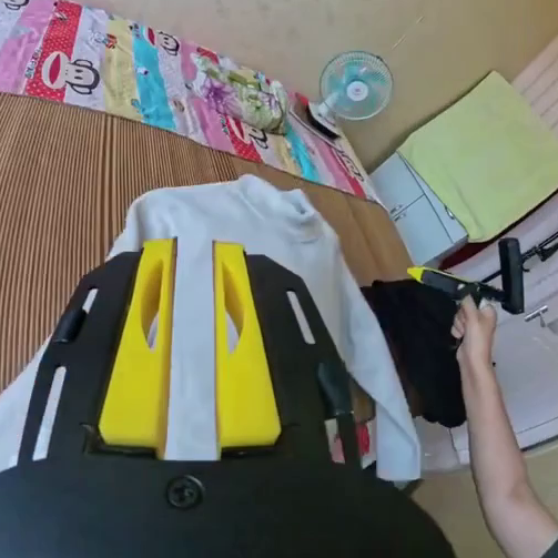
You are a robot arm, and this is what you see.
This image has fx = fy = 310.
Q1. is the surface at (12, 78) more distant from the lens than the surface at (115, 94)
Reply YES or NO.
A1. NO

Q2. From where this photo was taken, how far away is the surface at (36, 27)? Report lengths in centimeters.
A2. Approximately 57 centimeters.

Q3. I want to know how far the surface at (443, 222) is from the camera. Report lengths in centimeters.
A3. The surface at (443, 222) sits about 204 centimeters away.

